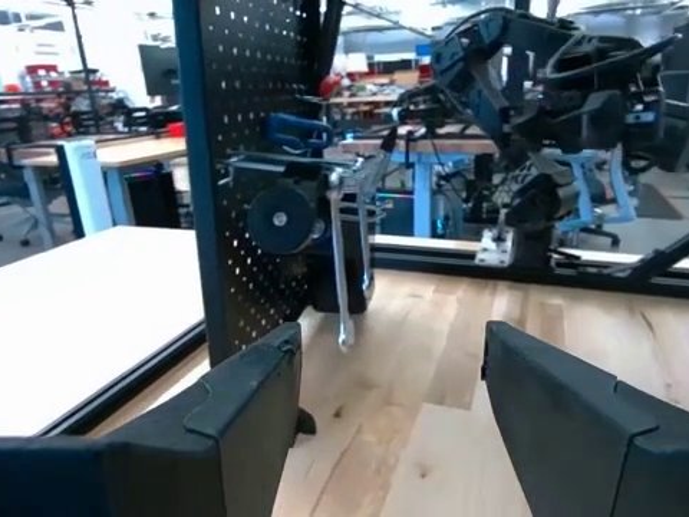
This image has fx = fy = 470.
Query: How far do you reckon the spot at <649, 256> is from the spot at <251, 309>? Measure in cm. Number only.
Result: 54.8
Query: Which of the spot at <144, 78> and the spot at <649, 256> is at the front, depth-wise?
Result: spot at <649, 256>
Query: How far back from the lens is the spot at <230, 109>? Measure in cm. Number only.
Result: 33.3
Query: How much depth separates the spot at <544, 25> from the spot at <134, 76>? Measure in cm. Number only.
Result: 371.8
